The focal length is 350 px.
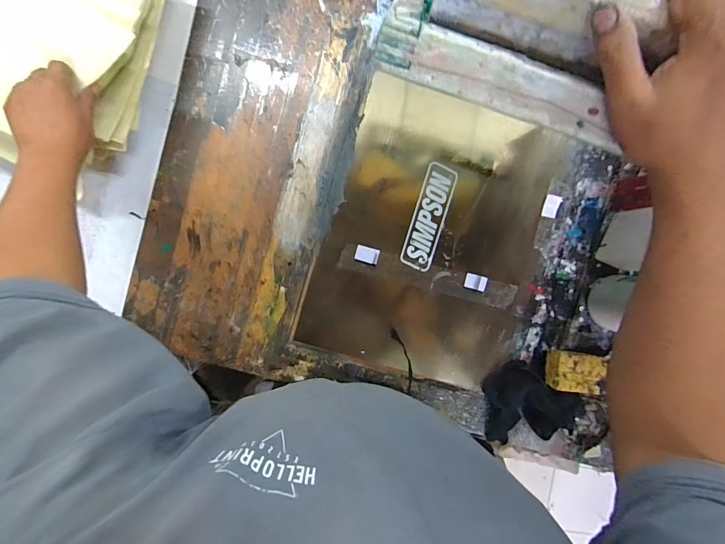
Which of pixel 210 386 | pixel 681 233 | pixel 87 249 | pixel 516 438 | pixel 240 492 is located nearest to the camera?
pixel 240 492

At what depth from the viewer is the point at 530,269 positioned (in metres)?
0.676

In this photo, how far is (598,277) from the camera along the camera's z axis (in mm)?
654

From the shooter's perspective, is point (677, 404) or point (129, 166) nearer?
point (677, 404)

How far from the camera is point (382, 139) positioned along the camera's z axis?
131.9 centimetres

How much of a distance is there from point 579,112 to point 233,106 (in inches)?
22.36

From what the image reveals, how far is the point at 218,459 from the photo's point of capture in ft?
0.758

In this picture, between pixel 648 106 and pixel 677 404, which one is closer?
pixel 648 106

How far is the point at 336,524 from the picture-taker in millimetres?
221

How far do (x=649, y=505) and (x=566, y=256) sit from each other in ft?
1.607

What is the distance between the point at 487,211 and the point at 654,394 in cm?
42.2

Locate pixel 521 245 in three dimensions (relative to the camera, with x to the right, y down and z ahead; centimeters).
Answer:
(30.4, -5.1, 67.1)

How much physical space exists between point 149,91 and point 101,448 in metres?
0.633

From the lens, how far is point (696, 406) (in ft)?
0.897

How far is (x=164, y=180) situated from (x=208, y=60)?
0.747 ft

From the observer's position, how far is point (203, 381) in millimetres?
1189

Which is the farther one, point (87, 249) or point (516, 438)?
point (516, 438)

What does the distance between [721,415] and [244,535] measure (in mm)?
347

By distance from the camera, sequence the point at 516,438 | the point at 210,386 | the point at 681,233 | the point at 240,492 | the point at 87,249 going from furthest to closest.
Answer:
the point at 210,386 > the point at 516,438 > the point at 87,249 > the point at 681,233 > the point at 240,492

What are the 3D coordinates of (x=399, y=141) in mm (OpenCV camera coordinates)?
(136, -481, 1299)

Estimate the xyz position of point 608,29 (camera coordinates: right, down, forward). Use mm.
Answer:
(165, -163, 236)

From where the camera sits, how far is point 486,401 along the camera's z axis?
2.237 feet

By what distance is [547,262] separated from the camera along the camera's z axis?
67.3 cm
